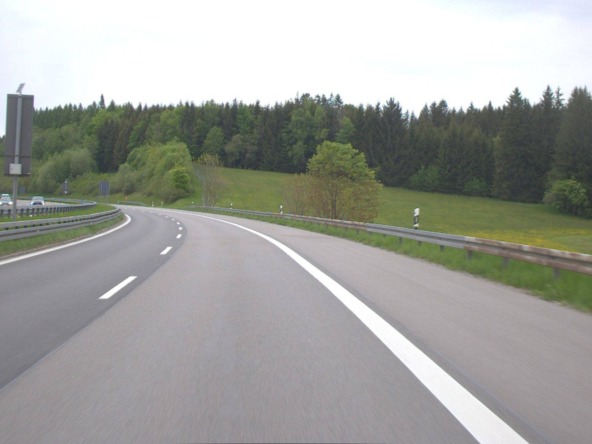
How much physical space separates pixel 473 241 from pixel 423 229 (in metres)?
7.99

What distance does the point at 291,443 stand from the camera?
8.00m

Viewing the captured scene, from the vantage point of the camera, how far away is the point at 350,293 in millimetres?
20923

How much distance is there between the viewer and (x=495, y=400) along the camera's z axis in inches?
384

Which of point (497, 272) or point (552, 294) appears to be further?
point (497, 272)

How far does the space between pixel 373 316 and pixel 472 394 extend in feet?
22.2

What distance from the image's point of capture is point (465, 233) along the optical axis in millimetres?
31378

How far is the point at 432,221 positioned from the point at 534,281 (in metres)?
15.3

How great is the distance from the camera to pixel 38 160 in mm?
49613

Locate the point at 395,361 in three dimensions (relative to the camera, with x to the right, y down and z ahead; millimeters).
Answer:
(946, 1318, 12076)

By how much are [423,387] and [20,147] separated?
135ft

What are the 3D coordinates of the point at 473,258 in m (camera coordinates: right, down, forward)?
(4.15, 0.86, 29.83)

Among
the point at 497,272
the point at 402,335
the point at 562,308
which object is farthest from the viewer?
the point at 497,272

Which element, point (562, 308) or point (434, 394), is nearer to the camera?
point (434, 394)

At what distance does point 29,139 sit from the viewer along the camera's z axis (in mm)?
49454

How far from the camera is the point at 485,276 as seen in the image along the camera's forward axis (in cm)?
2601

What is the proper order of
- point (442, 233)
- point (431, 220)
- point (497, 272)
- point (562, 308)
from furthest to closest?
point (431, 220) → point (442, 233) → point (497, 272) → point (562, 308)

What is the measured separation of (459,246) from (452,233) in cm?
144

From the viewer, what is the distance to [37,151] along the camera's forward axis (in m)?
49.6

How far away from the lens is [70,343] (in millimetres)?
13695

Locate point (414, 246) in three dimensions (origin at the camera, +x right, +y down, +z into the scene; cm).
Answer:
(361, 73, 3856)

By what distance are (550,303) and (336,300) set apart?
3226 millimetres

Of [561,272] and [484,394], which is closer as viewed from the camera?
[484,394]
